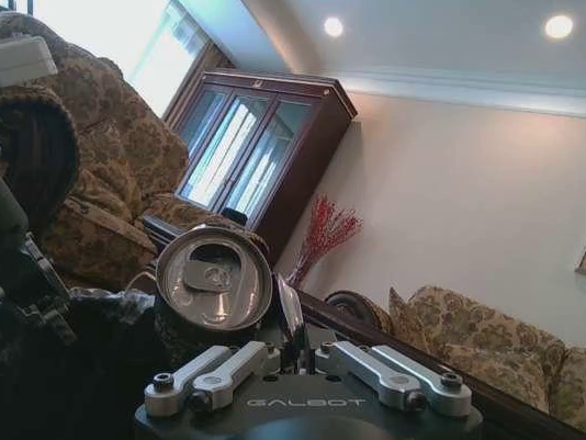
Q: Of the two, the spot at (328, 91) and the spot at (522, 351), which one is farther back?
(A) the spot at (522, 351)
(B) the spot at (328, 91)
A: (B) the spot at (328, 91)
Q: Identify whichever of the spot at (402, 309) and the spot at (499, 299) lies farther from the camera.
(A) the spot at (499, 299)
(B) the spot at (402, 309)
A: (A) the spot at (499, 299)
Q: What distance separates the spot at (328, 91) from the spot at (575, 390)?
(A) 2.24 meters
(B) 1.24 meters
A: (A) 2.24 meters
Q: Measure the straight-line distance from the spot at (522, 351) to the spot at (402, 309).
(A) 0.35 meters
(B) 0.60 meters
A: (B) 0.60 meters
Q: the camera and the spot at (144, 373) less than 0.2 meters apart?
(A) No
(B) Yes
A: (A) No
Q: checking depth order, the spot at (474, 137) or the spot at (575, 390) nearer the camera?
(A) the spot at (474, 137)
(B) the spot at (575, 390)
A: (B) the spot at (575, 390)
